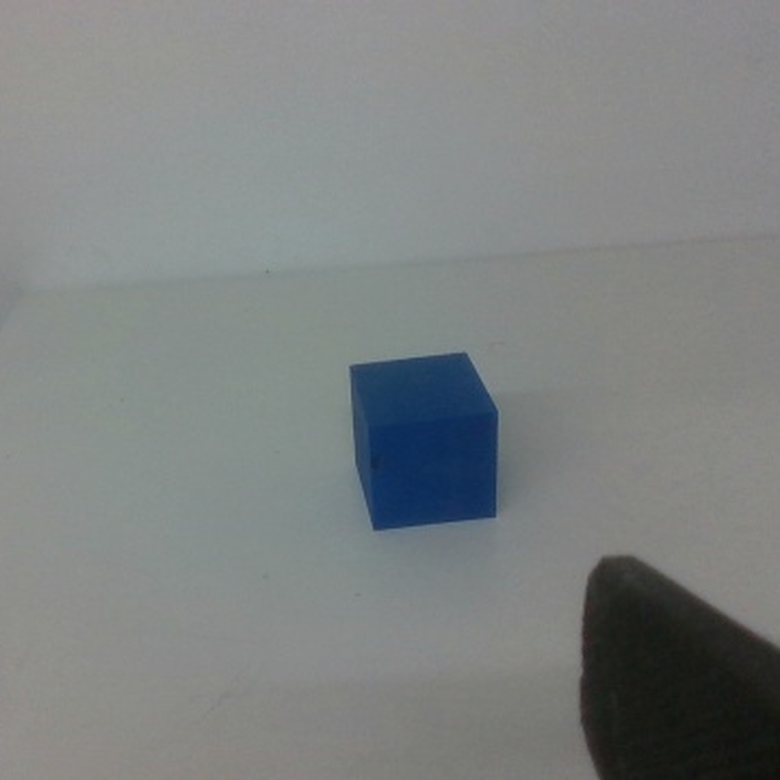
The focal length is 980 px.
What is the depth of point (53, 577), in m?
0.400
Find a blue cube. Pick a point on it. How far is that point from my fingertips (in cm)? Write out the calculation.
Where the fingertips would meet: pixel (303, 630), depth ≈ 11.9 cm
Blue cube: pixel (423, 401), depth ≈ 38.2 cm
Ahead = object depth − fingertip depth = 38.2 − 11.9 = 26.3 cm
Right of the fingertips ≈ 5.5 cm
Down from the fingertips ≈ -2.6 cm
Distance = √(ahead² + right² + down²) = √(26.3² + 5.5² + (-2.6)²) = 27.0 cm
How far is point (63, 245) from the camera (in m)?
0.647
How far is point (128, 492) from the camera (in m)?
0.446
